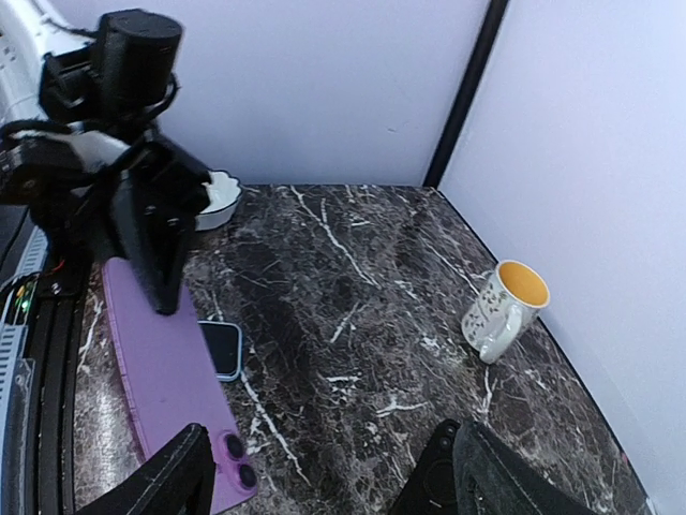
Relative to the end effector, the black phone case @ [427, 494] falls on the right.
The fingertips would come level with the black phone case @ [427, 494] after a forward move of 12 centimetres.
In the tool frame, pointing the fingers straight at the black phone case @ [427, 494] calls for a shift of 10 centimetres right and 27 centimetres down.
